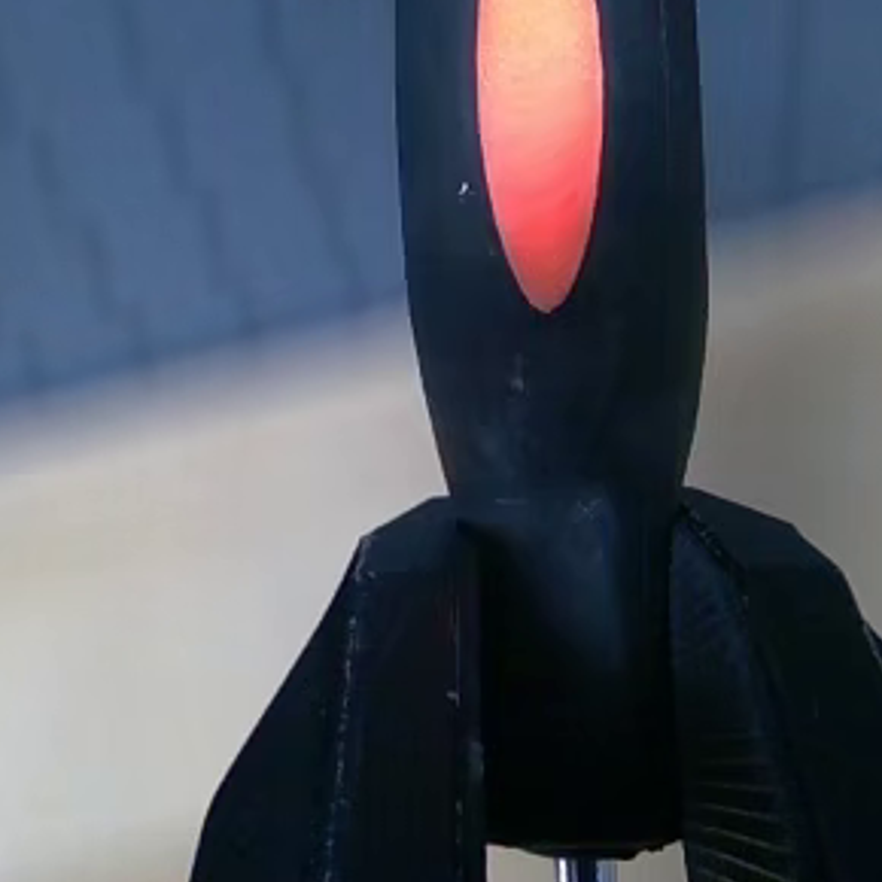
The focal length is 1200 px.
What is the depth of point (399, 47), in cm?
9.5
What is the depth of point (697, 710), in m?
0.083
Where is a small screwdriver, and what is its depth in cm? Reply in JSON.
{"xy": [545, 153], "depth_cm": 8.8}
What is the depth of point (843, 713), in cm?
6.8
